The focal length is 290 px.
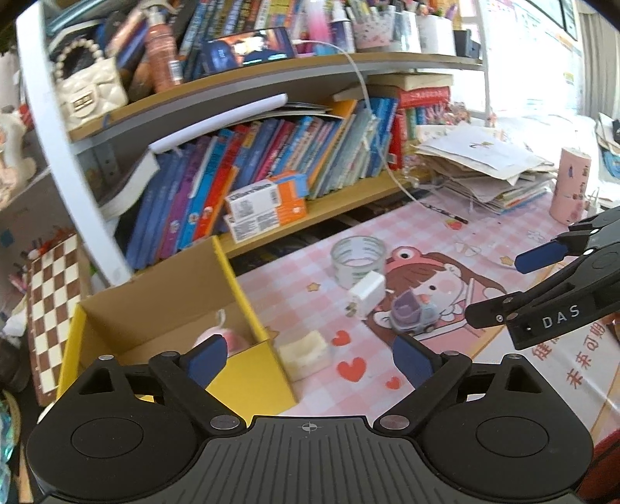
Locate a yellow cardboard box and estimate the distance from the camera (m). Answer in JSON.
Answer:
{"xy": [252, 372], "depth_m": 0.226}

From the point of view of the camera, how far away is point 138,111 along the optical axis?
306 mm

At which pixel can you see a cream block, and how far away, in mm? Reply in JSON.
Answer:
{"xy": [305, 355], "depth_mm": 295}

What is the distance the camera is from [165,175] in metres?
0.434

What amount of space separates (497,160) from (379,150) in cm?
26.9

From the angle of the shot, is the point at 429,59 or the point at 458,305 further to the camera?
the point at 429,59

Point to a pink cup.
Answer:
(572, 186)

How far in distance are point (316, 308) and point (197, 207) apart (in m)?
0.280

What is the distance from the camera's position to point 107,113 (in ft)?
0.931

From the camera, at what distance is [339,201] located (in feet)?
1.854

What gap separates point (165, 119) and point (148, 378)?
0.639 meters

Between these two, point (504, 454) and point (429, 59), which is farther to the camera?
point (429, 59)

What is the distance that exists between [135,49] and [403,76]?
55.4 cm

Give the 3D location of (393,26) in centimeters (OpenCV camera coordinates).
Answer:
(15.2, -44.3, 37.7)

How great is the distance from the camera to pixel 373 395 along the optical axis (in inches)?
11.03

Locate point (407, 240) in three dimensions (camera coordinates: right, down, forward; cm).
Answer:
(17.0, -4.7, 48.9)

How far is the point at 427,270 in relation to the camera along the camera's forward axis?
0.420 meters

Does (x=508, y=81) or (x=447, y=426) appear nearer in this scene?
(x=447, y=426)

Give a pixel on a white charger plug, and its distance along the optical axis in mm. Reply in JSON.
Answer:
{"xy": [366, 296], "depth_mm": 347}

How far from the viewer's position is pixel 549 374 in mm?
235

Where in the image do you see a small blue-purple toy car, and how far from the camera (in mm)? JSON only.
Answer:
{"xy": [410, 316], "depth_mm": 313}

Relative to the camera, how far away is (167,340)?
38.8 centimetres

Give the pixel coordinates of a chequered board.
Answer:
(50, 310)
